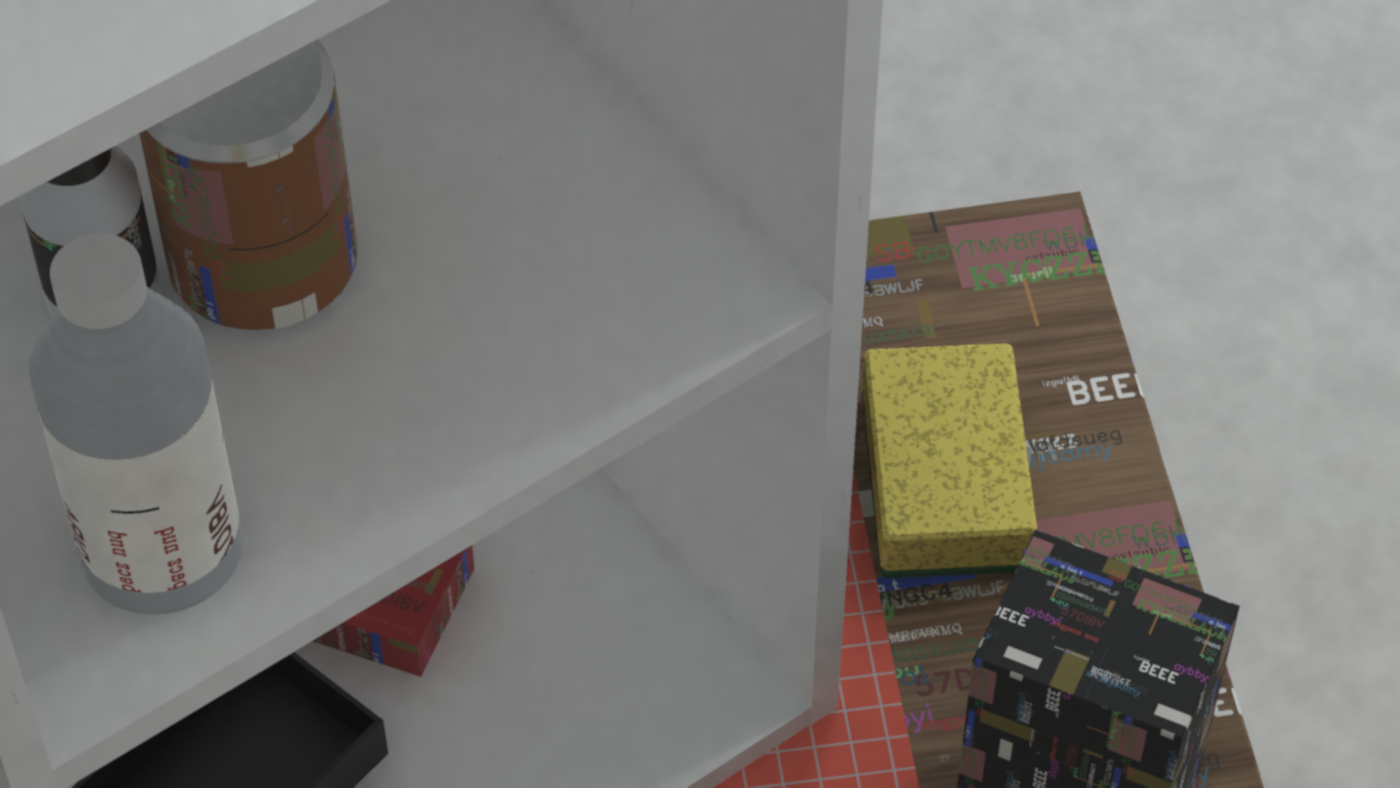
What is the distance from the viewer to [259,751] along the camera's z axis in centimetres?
153.9

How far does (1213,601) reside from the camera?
4.629 ft

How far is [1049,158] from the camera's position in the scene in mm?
2929

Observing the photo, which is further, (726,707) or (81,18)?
(726,707)

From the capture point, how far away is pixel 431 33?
139.1 cm

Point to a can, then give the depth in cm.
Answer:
(257,196), 123.1 cm

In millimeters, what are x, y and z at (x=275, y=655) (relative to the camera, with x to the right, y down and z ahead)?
(-155, 95, 1228)

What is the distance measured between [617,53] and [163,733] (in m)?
0.40

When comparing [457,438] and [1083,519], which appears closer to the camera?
[457,438]

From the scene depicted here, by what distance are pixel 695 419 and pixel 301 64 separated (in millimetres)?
325

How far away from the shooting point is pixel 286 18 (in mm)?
987

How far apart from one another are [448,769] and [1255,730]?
1192 millimetres

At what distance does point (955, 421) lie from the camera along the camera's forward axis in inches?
64.01

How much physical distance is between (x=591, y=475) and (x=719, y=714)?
14.7cm

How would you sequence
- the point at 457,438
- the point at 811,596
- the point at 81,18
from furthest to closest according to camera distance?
1. the point at 811,596
2. the point at 457,438
3. the point at 81,18

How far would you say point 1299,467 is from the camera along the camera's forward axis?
2738 mm

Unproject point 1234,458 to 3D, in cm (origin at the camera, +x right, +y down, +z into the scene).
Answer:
(43.5, 5.3, 274.3)

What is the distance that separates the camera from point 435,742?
1.54m
